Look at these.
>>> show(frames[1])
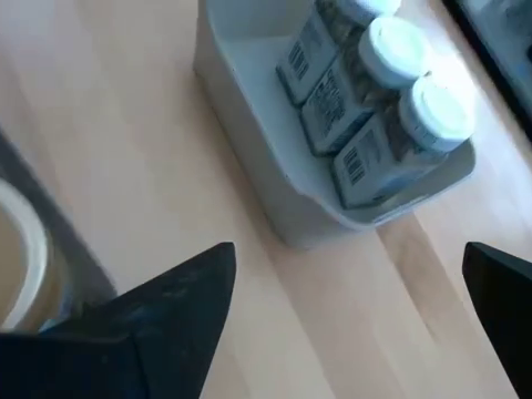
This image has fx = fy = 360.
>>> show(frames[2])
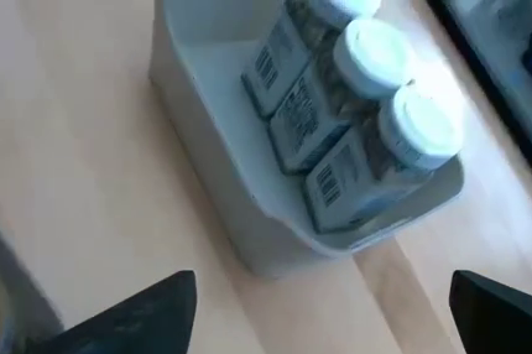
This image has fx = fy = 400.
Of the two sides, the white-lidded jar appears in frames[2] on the right.
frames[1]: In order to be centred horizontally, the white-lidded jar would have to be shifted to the left.
